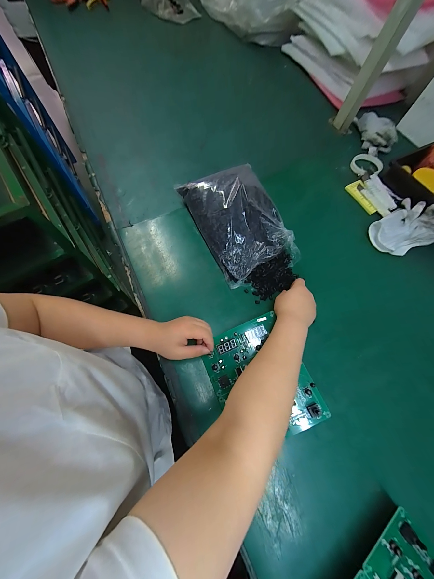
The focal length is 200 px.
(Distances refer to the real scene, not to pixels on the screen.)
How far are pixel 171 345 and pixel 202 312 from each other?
4.44 inches

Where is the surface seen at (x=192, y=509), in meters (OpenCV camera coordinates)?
(-0.019, 0.176, 0.158)

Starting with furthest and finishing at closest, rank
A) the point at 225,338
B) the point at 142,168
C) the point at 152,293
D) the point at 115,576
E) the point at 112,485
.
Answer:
1. the point at 142,168
2. the point at 152,293
3. the point at 225,338
4. the point at 112,485
5. the point at 115,576

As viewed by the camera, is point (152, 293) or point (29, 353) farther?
point (152, 293)

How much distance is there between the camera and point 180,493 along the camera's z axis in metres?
0.169

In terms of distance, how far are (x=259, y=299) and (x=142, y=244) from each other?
0.992ft

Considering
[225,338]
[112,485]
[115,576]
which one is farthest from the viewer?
[225,338]

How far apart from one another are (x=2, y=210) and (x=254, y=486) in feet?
1.848

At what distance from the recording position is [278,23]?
2.784 ft

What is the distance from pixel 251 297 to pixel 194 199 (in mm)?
272

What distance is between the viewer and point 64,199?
906 mm

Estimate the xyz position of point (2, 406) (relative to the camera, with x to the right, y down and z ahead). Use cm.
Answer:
(-17.2, 9.4, 16.1)

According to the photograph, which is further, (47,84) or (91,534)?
(47,84)

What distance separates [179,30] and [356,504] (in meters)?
1.787

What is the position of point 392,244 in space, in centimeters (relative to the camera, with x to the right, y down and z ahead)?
(43.3, -11.0, 50.4)

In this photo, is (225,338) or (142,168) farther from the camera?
(142,168)

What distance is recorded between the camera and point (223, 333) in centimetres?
39.7

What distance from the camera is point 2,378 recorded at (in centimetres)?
17.4

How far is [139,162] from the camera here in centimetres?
171.2

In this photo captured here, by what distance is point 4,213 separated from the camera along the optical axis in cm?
36.6

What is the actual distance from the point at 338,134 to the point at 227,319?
784mm

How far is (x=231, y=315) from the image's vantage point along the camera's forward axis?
1.399ft

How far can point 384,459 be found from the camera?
0.345m
